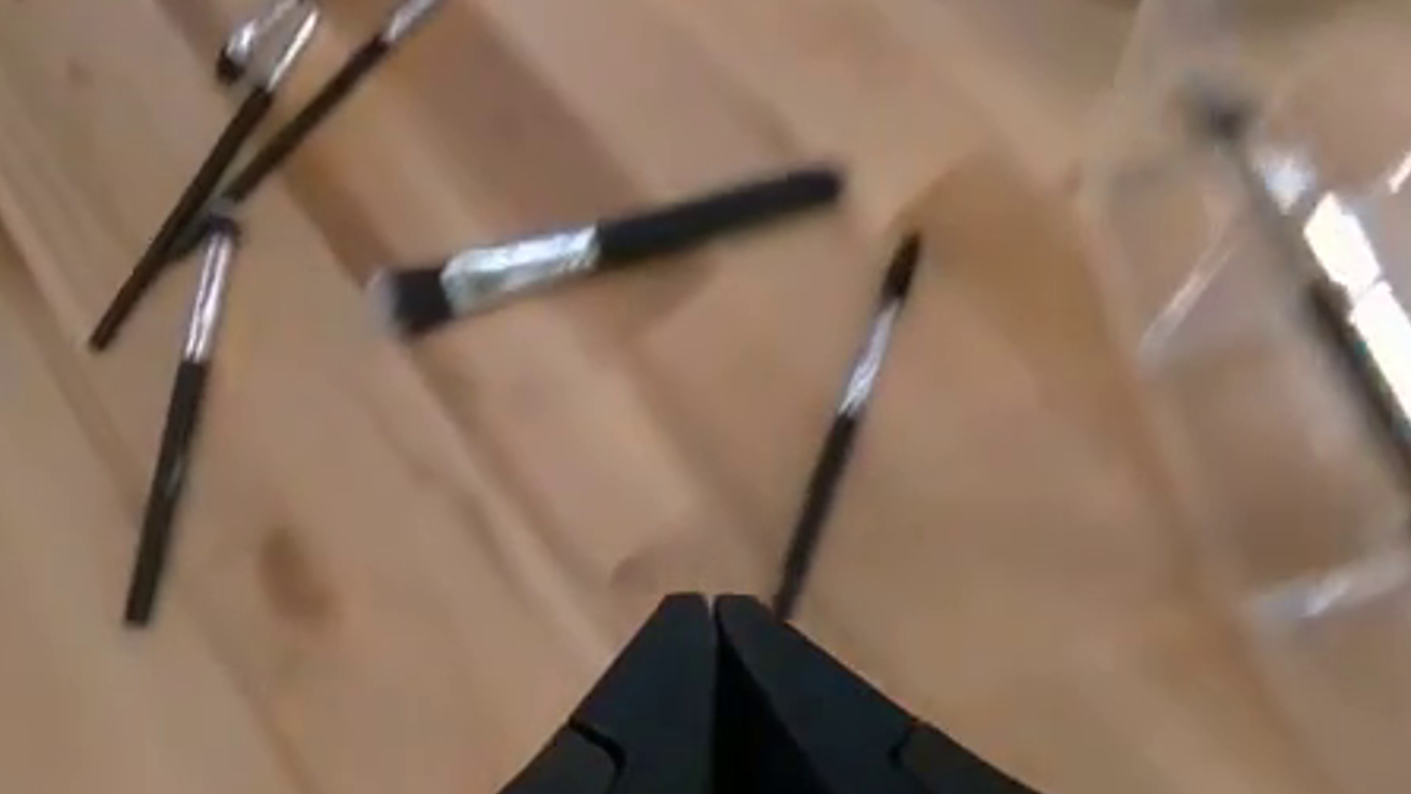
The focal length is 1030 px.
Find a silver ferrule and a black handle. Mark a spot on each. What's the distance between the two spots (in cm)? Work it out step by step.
Silver ferrule: at (498, 270), depth ≈ 30.7 cm
Black handle: at (659, 232), depth ≈ 29.9 cm
Offset in the image plane ≈ 4.9 cm
Depth offset = 30.7 − 29.9 = 0.8 cm
Total distance = √(offset in the image plane² + depth offset²) = √(4.9² + 0.8²) = 5.0 cm
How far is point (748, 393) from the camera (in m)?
0.28
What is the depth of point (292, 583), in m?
0.30
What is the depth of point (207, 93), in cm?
35.1
